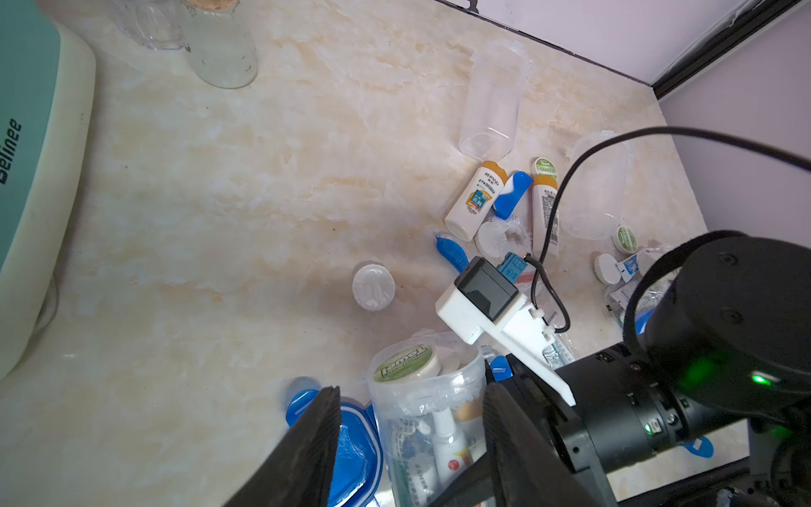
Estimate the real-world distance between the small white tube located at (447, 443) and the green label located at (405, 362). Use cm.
About 4.7 centimeters.
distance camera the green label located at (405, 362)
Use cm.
About 17.9 centimeters.
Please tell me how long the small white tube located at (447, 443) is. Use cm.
About 3.5 centimeters.
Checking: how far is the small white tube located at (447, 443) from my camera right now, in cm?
About 15.8 centimeters.
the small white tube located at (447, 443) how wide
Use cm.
About 1.9 centimeters.
